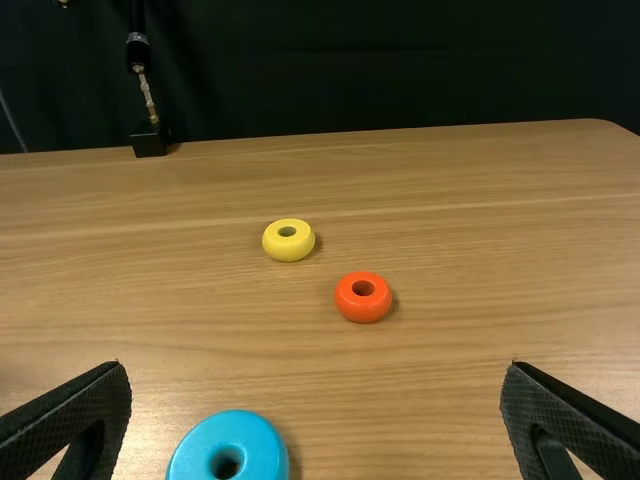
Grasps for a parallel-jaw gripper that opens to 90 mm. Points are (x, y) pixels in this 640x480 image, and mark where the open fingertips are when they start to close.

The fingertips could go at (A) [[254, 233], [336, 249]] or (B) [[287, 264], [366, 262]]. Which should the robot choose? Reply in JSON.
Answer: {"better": "A", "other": "slips"}

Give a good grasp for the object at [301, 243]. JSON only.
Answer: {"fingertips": [[251, 250], [326, 242]]}

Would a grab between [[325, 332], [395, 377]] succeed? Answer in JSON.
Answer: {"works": false, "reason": "misses"}

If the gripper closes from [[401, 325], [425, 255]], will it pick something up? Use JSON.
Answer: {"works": false, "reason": "misses"}

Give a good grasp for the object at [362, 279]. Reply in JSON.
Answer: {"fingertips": [[322, 302], [404, 306]]}

